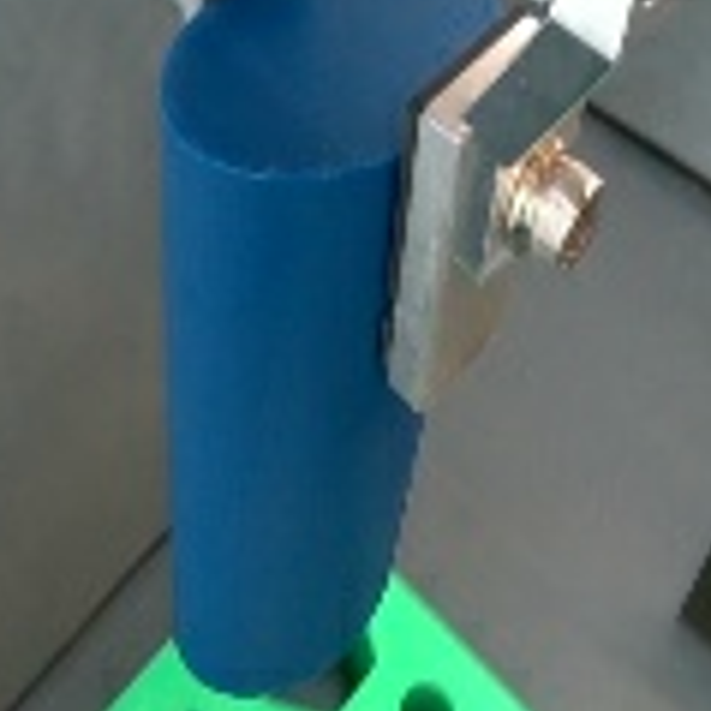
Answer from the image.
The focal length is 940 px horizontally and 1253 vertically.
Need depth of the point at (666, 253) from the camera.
23.5 in

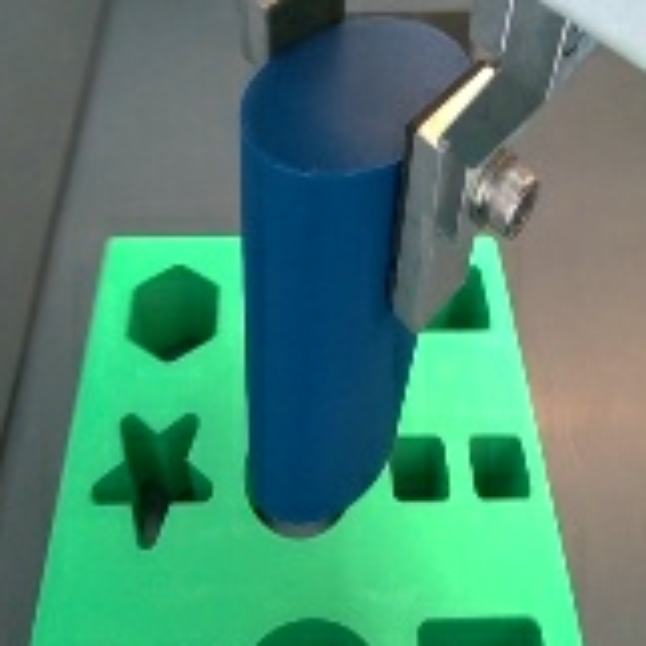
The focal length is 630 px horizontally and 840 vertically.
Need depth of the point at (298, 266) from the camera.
4.9 in

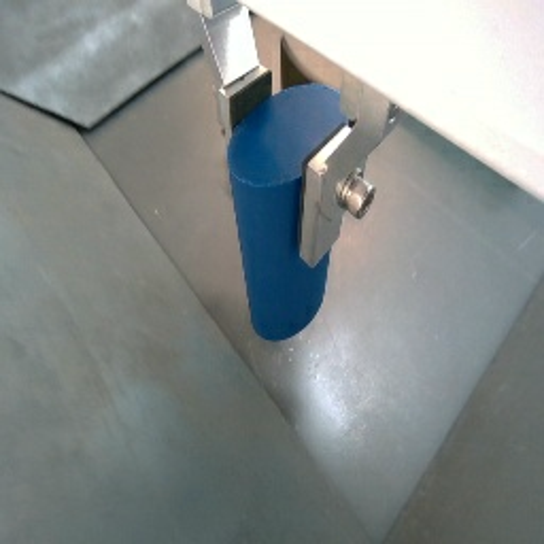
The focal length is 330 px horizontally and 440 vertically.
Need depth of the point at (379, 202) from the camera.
14.7 in

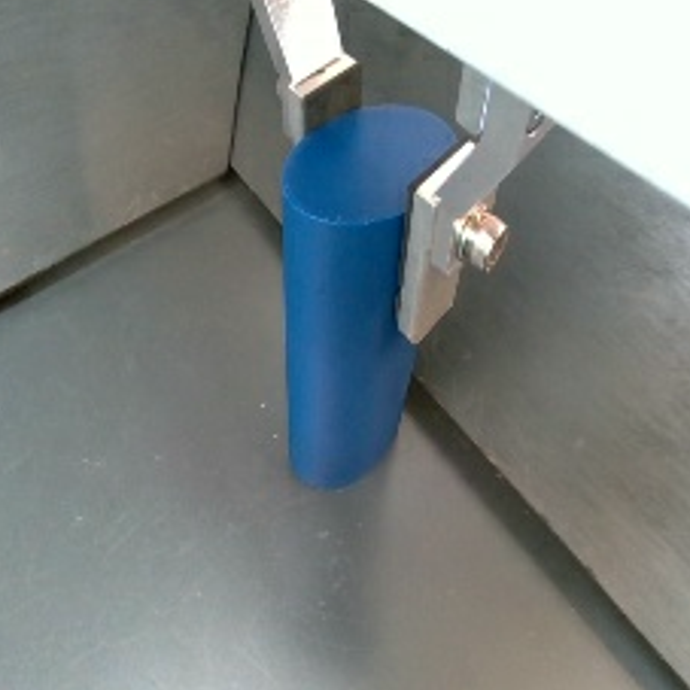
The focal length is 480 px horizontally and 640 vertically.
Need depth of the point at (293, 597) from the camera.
6.6 in

